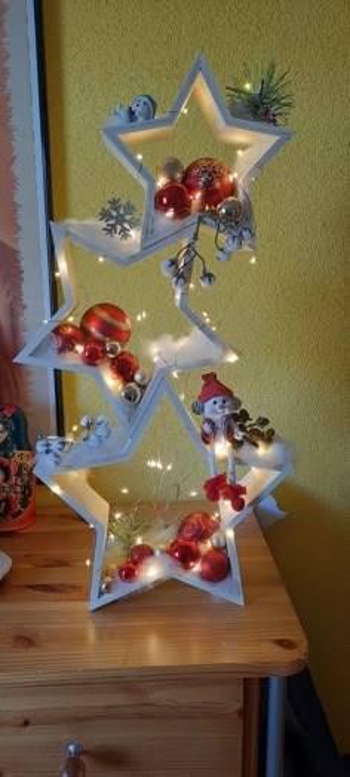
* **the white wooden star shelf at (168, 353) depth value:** 1.202m
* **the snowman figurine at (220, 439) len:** 0.174m
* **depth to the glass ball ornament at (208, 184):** 1.106m
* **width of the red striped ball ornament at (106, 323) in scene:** 0.061m
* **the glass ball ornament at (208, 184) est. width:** 0.063m
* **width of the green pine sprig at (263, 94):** 0.084m
